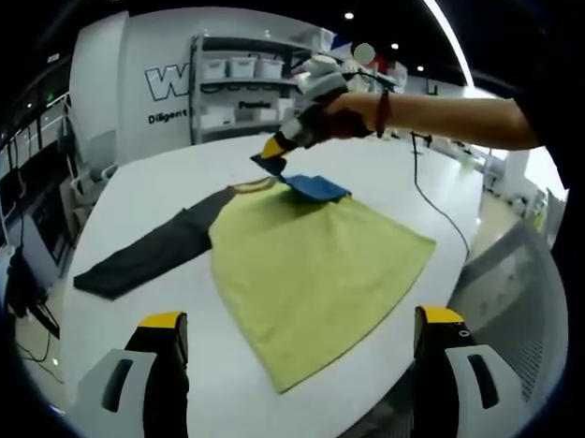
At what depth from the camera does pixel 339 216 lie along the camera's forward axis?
1.305ft

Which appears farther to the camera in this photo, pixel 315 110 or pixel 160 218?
pixel 160 218

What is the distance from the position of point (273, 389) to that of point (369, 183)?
1.844 feet

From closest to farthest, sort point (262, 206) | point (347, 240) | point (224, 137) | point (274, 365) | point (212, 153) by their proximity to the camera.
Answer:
1. point (274, 365)
2. point (347, 240)
3. point (262, 206)
4. point (212, 153)
5. point (224, 137)

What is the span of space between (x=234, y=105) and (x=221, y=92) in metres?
0.287

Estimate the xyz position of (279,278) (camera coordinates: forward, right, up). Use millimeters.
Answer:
(261, -18, -80)

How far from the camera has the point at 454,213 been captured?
0.443m

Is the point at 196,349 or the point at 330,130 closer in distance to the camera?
the point at 196,349

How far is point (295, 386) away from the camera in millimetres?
143

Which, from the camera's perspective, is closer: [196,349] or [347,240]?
[196,349]

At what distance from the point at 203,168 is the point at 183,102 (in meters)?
2.172

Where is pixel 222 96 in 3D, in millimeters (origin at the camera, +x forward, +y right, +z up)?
(2225, -967, 1660)

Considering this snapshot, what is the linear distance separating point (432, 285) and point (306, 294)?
0.203 metres

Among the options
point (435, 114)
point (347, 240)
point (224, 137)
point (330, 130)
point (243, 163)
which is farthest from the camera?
point (224, 137)

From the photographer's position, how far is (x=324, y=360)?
0.544 feet

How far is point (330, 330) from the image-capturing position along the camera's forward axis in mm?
197

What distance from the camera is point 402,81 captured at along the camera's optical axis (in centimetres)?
366.1

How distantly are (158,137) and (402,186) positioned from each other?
2651 millimetres

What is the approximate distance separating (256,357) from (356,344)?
0.357ft

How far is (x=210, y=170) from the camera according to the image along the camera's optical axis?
604 millimetres

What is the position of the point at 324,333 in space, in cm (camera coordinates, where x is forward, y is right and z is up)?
(19.4, 3.5, -12.8)

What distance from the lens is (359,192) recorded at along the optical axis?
19.96 inches

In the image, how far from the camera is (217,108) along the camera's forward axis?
6.540ft
